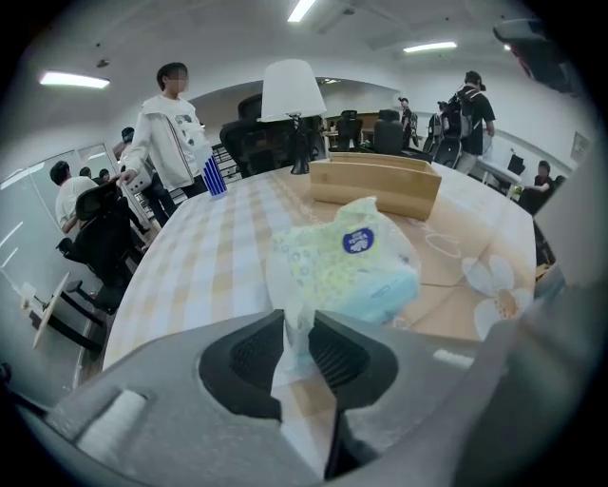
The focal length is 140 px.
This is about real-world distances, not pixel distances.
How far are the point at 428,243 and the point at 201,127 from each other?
608mm

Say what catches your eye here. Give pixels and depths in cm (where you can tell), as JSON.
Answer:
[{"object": "white lamp", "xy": [294, 91]}, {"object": "flower mat", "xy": [498, 290]}, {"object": "round blue sticker", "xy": [358, 240]}, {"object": "tissue pack", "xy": [355, 266]}, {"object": "blue spray bottle", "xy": [216, 176], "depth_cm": 39.0}, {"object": "wooden holder", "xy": [376, 187], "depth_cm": 22.7}]

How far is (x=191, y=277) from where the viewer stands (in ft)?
0.617

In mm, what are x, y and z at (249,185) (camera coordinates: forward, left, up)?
(470, 182, 197)

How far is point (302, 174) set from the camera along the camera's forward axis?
477 millimetres

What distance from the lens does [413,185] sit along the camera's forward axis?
0.618 ft

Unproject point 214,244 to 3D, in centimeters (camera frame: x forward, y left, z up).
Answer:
(24.1, 16.0, -0.5)

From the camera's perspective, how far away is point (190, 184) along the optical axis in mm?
840

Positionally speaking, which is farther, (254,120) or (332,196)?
(254,120)

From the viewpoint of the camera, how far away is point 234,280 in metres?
0.176

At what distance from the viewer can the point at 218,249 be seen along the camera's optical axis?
0.752 feet

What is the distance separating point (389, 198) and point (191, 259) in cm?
36.9

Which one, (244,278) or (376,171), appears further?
(376,171)

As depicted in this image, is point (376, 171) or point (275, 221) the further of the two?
point (275, 221)

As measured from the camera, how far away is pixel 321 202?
30.5 cm

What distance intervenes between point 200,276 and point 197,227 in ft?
0.582

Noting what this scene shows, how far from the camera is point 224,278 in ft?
0.592

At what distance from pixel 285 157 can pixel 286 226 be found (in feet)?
2.249
